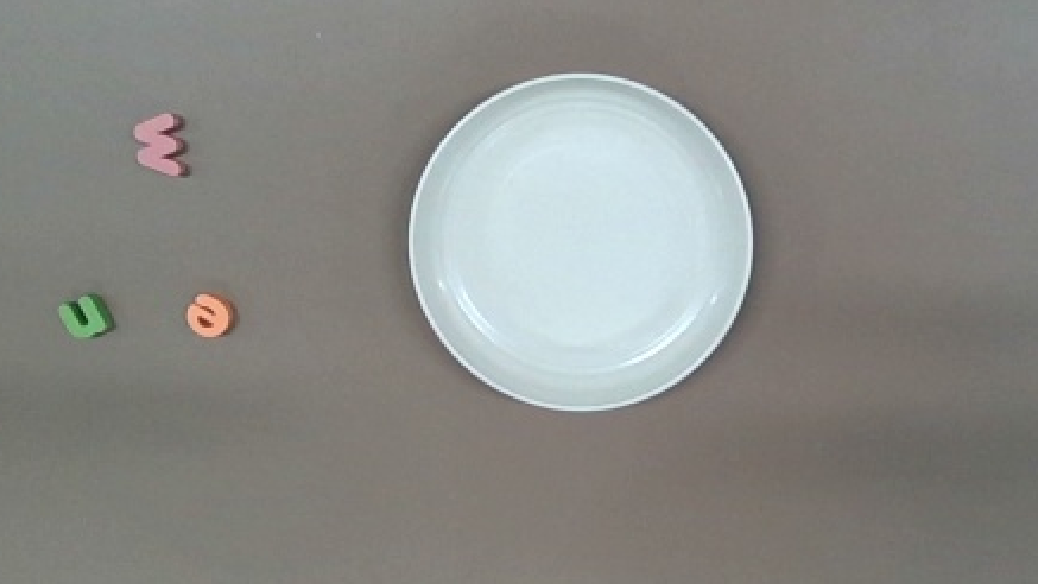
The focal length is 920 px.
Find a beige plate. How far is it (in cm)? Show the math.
Pixel: (583, 243)
Opposite edges: (407, 243), (754, 243)
Apparent size = 754 − 407 = 347 px
True size ≈ 20.0 cm
Distance = focal length × true size ÷ apparent size = 920 × 20.0 ÷ 347 = 53.0 cm
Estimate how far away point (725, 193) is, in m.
0.53
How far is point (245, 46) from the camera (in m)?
0.53
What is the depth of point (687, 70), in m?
0.53
